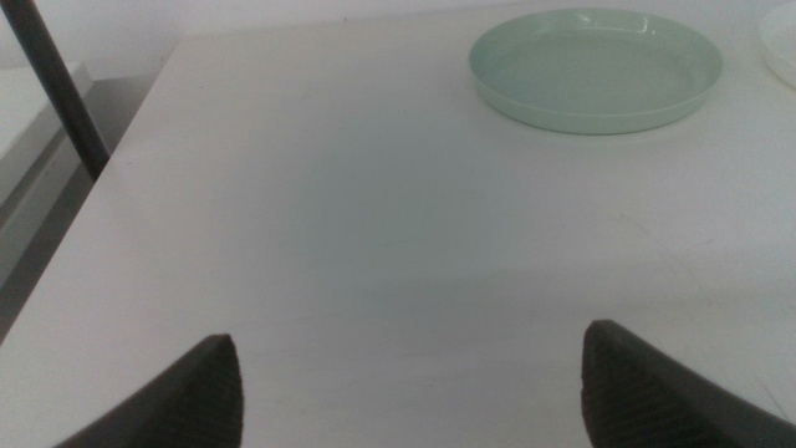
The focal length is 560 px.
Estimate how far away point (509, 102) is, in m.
0.398
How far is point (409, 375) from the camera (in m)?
0.248
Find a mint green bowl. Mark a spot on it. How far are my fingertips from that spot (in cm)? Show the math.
Where the fingertips would meet: at (421, 362), depth ≈ 11.9 cm
Mint green bowl: at (597, 71), depth ≈ 45.0 cm
Ahead = object depth - fingertip depth = 45.0 - 11.9 = 33.1 cm
Right of the fingertips ≈ 15.0 cm
Down from the fingertips ≈ -15.2 cm
Straight-line distance = √(ahead² + right² + down²) = √(33.1² + 15.0² + (-15.2)²) = 39.4 cm
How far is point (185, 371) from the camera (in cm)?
9.6
